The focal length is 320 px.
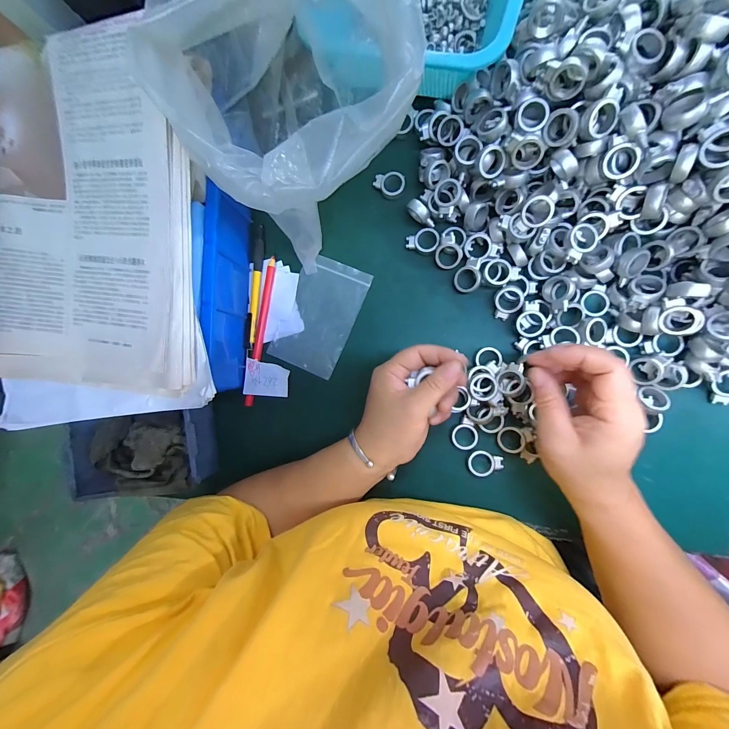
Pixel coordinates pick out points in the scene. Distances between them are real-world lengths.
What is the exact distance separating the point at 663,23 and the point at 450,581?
436 mm

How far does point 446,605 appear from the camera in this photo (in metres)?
0.20

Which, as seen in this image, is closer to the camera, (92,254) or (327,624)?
(327,624)

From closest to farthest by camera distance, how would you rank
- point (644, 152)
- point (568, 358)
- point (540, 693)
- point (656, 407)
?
1. point (540, 693)
2. point (568, 358)
3. point (644, 152)
4. point (656, 407)

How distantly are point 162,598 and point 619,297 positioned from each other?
0.42 metres

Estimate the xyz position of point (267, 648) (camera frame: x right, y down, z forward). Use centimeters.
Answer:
(-4.6, 13.6, 15.1)

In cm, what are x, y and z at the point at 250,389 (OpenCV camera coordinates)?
(-12.8, 2.8, 35.4)

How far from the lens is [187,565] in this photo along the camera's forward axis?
0.631 feet

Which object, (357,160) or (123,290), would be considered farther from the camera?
(123,290)

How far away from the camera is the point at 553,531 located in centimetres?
31.2

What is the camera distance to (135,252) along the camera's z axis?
25.7 cm

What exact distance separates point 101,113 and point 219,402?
267 mm

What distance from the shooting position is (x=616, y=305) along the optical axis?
11.63 inches

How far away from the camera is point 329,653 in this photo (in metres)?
0.16

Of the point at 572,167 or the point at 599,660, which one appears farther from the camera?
the point at 572,167

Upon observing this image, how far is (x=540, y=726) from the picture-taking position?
0.15m

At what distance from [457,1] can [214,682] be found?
1.845 feet

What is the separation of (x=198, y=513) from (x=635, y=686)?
0.28 meters

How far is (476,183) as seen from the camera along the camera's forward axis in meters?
0.30

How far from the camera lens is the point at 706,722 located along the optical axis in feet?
0.61

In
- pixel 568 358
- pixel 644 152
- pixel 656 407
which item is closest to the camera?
pixel 568 358

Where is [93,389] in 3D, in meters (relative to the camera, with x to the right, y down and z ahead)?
(-0.248, 0.023, 0.289)

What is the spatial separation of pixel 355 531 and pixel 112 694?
14.4cm
